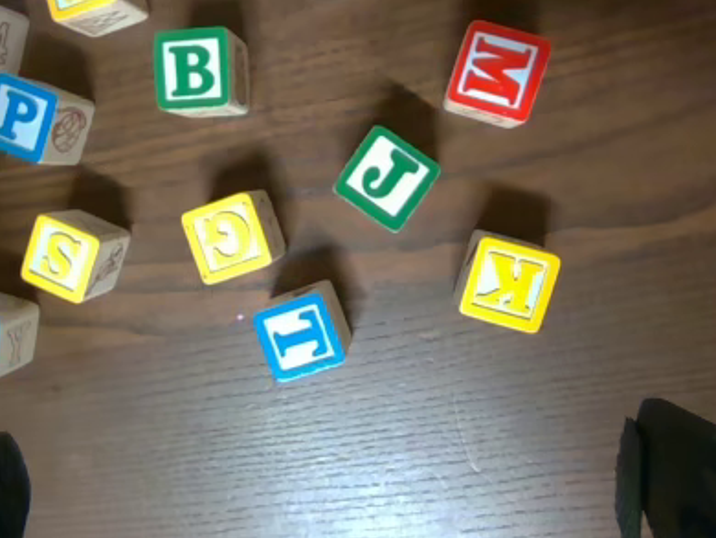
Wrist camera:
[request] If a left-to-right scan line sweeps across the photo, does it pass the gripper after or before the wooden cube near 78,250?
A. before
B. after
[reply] B.
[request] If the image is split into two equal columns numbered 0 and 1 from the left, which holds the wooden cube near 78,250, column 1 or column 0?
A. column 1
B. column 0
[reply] B.
